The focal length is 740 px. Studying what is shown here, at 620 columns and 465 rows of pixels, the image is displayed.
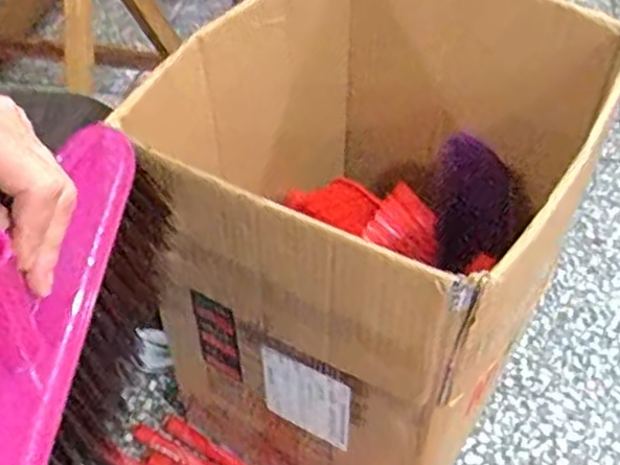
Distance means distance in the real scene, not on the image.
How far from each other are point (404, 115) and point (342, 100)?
0.285 feet

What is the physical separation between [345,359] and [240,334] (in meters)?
0.136

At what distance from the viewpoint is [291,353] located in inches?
27.05

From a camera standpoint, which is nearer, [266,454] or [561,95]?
[561,95]

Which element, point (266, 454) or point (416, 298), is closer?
point (416, 298)

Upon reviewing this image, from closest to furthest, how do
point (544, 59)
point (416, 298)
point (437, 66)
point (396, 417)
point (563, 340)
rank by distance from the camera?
point (416, 298) < point (396, 417) < point (544, 59) < point (437, 66) < point (563, 340)

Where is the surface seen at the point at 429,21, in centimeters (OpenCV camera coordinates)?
(13.5, -23.7, 85.2)

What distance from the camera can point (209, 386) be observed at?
2.764 feet

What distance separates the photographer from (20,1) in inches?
58.26

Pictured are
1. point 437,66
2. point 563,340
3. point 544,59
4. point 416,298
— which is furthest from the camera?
point 563,340

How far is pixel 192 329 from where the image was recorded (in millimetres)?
766

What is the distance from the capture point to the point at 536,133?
83.6 centimetres

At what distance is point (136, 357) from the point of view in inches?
38.21

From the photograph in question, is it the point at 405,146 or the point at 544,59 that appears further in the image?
the point at 405,146

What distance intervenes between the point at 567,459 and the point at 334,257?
1.864 feet

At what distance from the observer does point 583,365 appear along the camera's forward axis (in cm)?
103.8

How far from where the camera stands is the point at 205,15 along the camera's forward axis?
166.2 centimetres

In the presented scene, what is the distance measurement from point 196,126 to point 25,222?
0.500m

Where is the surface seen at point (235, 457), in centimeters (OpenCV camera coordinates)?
(-9.4, 28.4, 92.4)

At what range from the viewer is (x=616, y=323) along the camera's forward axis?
1.086 metres

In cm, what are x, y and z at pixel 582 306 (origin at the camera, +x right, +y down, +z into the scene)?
(41.1, 11.3, 110.8)

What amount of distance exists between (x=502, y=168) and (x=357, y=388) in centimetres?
36.3

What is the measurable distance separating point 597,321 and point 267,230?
0.699 metres
